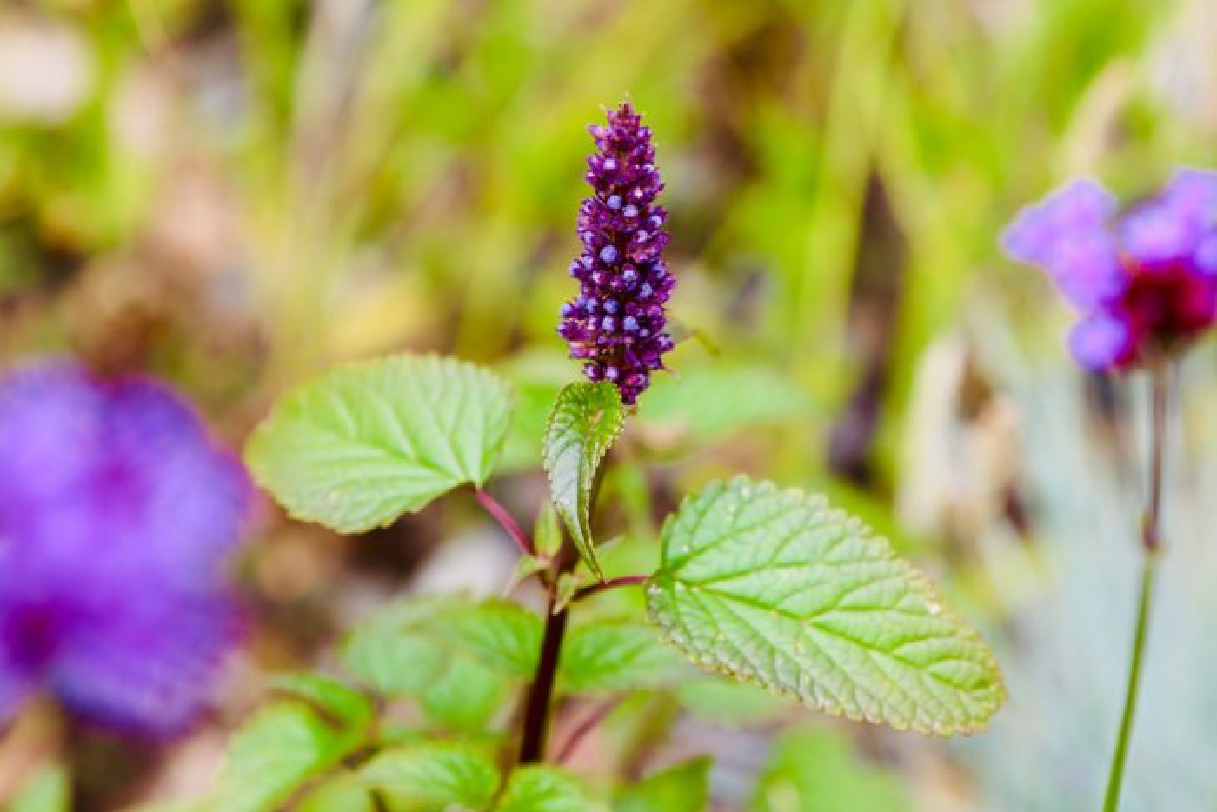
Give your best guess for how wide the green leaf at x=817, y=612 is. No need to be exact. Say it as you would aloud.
Three centimetres.
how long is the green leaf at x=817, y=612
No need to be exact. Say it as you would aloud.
Five centimetres.
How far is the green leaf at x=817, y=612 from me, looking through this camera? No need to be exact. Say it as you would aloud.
Twenty-four centimetres.
